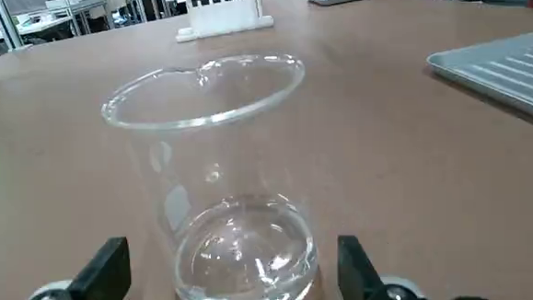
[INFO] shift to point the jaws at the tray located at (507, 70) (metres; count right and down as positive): (0.248, -0.074)
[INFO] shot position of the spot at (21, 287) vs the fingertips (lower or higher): lower
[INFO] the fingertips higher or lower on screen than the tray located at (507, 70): lower
